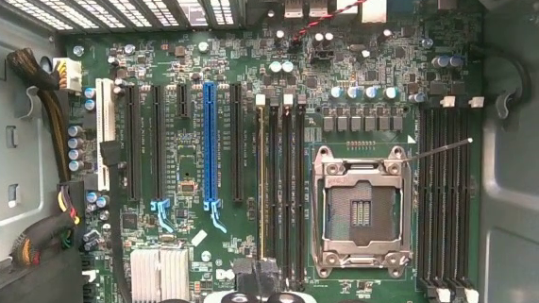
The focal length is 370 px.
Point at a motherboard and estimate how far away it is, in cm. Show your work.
Position in the image: (218, 195)
Edges: (72, 159), (478, 169)
Span in pixels = √((478 − 72)² + (169 − 159)²) = 406 px
Actual span ≈ 31.9 cm
Depth = focal length × actual span / span in pixels = 370 × 31.9 / 406 = 29.1 cm
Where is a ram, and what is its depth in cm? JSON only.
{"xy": [262, 186], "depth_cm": 28.9}
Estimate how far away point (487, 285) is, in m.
0.280
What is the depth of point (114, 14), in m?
0.251
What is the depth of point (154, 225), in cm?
29.9
